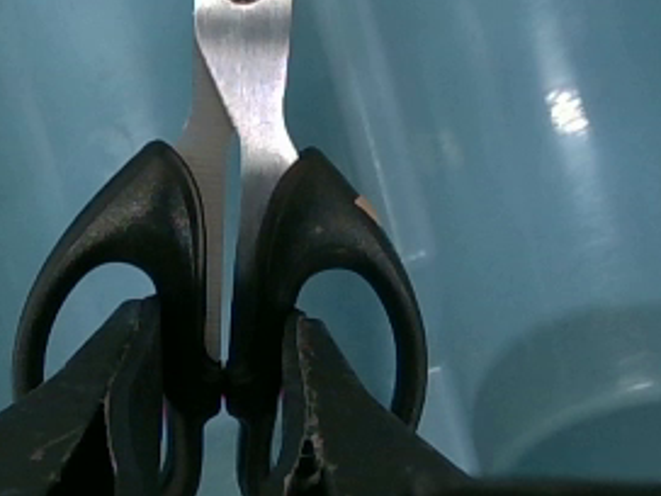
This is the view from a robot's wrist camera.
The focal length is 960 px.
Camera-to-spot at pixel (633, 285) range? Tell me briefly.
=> About 0.298 m from the camera.
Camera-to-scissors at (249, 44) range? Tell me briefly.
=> About 0.135 m from the camera.
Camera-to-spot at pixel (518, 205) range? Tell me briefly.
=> About 0.286 m from the camera.
